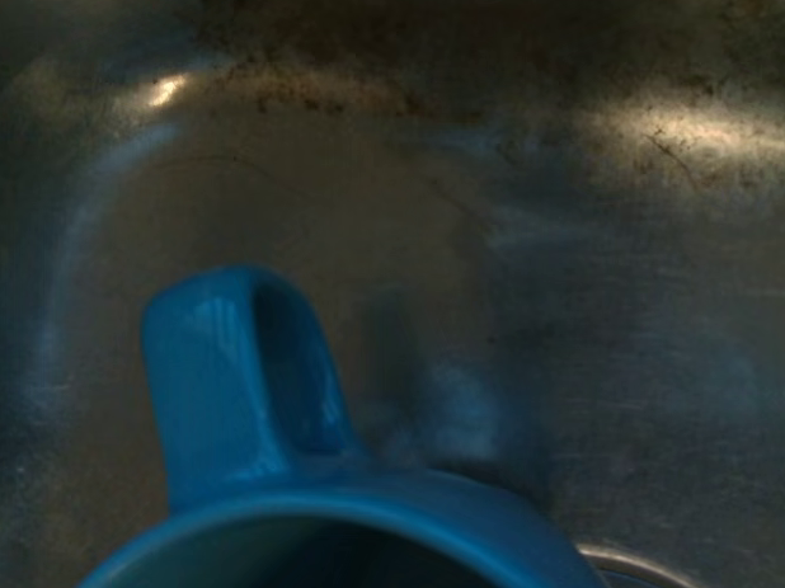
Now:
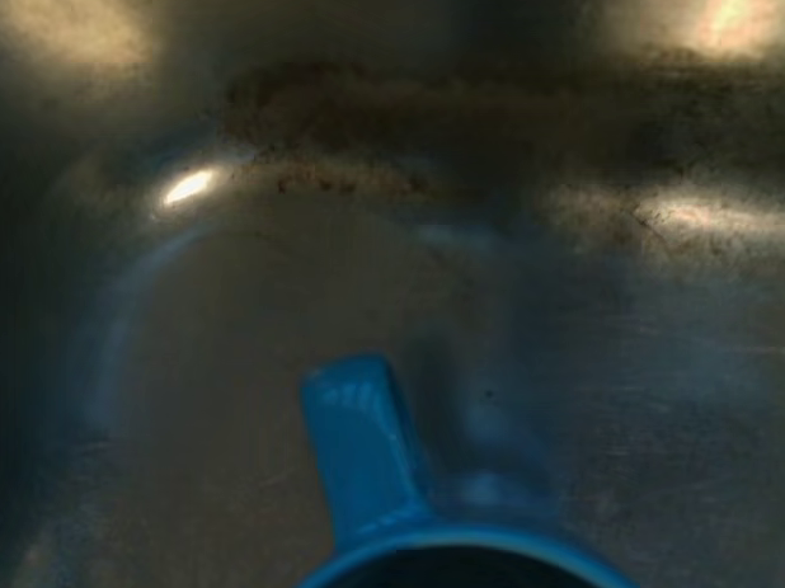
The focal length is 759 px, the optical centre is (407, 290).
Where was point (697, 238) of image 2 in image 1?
[726, 168]
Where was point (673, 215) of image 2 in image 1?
[700, 141]
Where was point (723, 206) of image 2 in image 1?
[756, 132]
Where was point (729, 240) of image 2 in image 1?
[762, 171]
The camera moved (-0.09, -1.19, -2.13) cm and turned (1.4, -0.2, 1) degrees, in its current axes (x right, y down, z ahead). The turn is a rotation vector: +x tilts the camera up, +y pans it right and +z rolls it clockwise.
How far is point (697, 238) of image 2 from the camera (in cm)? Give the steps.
In image 1: (726, 168)
Lens distortion: small
With the camera's turn undone = (726, 168) rotated by (-1.4, 0.2, -1) degrees = (726, 181)
Parallax in y = 181 - 238 = -57 px
Pixels from centre = 181 - 290 = -109 px
Depth = (focal length * move down - pixels from centre * move ahead) / parallax = (759 * (-1.19) - (-109) * (-2.13)) / (-57) = (-903.21 - 232.17) / (-57) = -1135.38 / (-57) = 19.9 cm
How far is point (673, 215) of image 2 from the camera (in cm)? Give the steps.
In image 1: (700, 141)
Lens distortion: small
With the camera's turn undone = (700, 141) rotated by (-1.4, 0.2, -1) degrees = (699, 155)
Parallax in y = 155 - 215 = -60 px
Pixels from centre = 155 - 290 = -135 px
Depth = (focal length * move down - pixels from centre * move ahead) / parallax = (759 * (-1.19) - (-135) * (-2.13)) / (-60) = (-903.21 - 287.55) / (-60) = -1190.76 / (-60) = 19.8 cm
